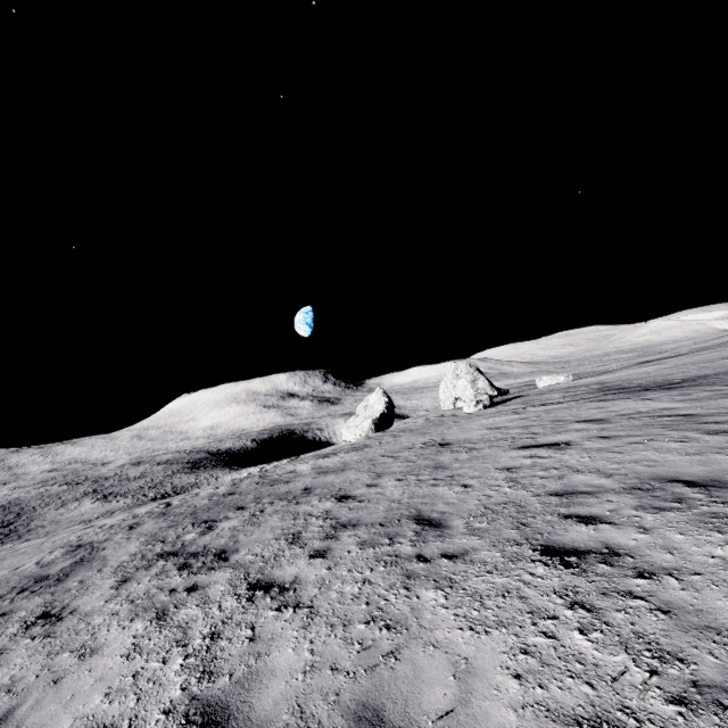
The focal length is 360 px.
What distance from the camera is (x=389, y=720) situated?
9.06ft

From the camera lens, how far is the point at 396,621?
3867 millimetres

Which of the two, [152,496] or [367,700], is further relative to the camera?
[152,496]

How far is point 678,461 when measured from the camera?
6.46 meters

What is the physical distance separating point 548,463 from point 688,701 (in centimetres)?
597

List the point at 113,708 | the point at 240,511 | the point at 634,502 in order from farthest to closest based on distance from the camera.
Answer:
the point at 240,511 > the point at 634,502 > the point at 113,708

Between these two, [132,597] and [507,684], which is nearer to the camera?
[507,684]

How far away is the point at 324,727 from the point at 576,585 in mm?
2744

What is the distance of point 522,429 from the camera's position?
43.1 ft

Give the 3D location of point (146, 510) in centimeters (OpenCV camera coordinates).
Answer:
(-985, 661, 1645)

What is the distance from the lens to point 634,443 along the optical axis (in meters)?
8.09

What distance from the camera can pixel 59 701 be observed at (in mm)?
3895

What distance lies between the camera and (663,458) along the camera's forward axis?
6734mm

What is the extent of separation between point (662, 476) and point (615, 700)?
4720 mm

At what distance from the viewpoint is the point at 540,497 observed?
249 inches

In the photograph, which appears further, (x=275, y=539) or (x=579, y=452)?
(x=579, y=452)

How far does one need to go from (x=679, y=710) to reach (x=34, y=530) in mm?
81323

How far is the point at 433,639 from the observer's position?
3492 mm

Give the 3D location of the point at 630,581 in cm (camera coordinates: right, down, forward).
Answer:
(268, 219, 366)

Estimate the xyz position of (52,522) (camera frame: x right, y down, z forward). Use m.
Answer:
(-53.58, 27.33, 62.69)

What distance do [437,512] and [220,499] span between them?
10006mm

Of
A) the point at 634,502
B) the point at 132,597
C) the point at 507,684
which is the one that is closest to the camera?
the point at 507,684

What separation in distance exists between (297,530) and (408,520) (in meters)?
2.42
